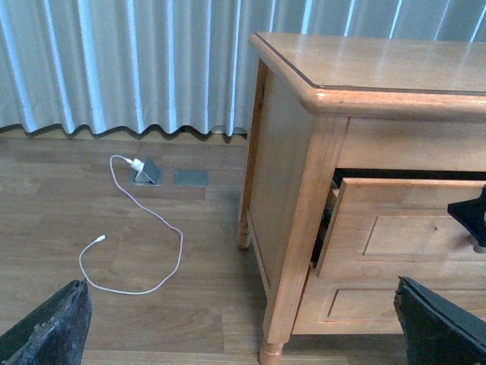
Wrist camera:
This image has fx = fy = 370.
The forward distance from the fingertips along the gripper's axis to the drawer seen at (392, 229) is 33.1 centimeters.
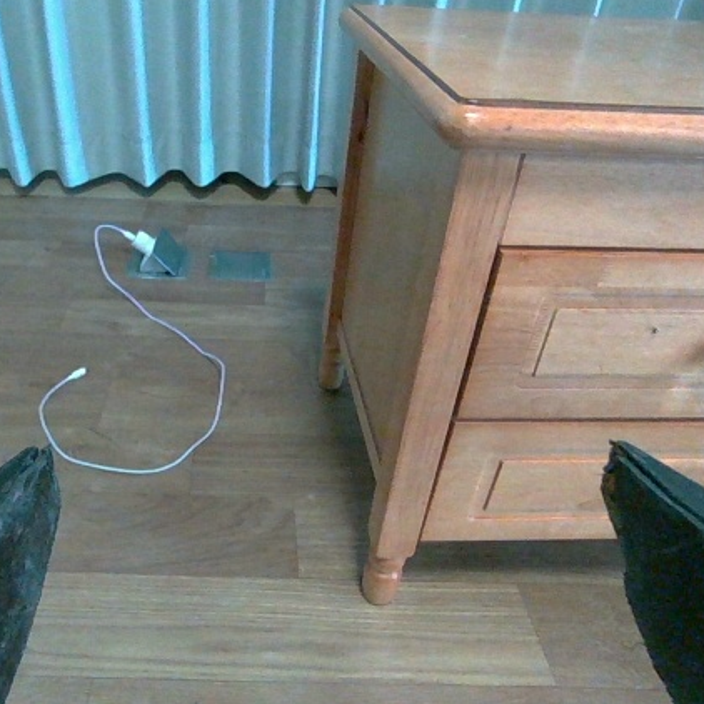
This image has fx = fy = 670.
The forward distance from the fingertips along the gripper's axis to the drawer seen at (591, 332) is 33.2 centimeters.
